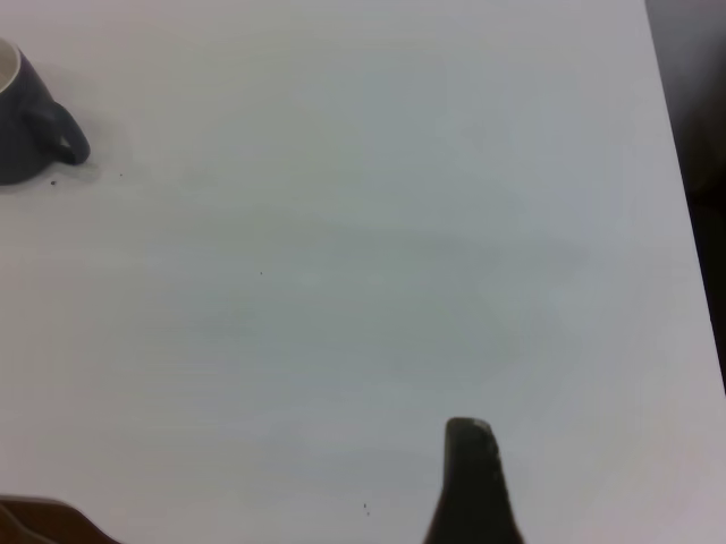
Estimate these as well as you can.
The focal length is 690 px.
- In this picture, how far from the camera is the surface at <524, 501>?
- 452 mm.
- the depth at the surface at <480, 355>?
- 500 mm.
- Report the depth value at the surface at <504, 159>.
- 589 mm.
- Need depth of the surface at <691, 78> from the camera.
- 851 mm.
- What is the depth value of the surface at <349, 282>?
- 526 mm.
- How far off is the surface at <90, 278> from whoever took this picture?
- 519 mm.
- please estimate depth for the surface at <219, 255>
- 533 mm.
